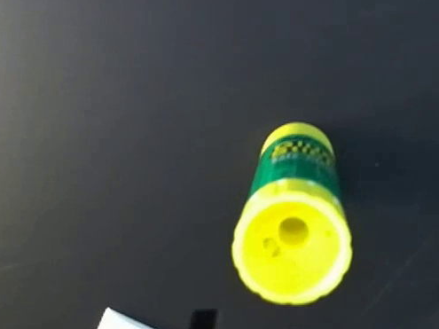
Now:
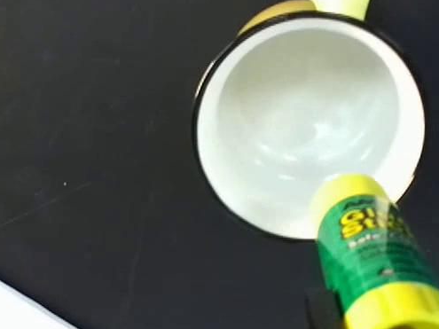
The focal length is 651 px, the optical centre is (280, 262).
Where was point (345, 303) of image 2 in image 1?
moved
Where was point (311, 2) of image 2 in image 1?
out of view
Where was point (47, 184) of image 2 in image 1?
out of view
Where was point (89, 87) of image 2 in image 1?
out of view
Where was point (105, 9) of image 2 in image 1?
out of view
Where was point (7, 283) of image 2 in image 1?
out of view
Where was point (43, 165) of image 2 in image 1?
out of view
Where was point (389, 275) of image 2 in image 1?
moved
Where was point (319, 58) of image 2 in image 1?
out of view
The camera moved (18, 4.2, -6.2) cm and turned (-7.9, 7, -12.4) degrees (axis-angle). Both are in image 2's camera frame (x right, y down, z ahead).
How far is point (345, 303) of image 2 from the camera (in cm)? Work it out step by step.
Same point in image 1: it moved, so can't triangulate
Depth ≈ 16.0 cm
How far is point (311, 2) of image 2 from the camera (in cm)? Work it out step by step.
Same point in image 1: out of view, so can't triangulate
Depth ≈ 30.2 cm
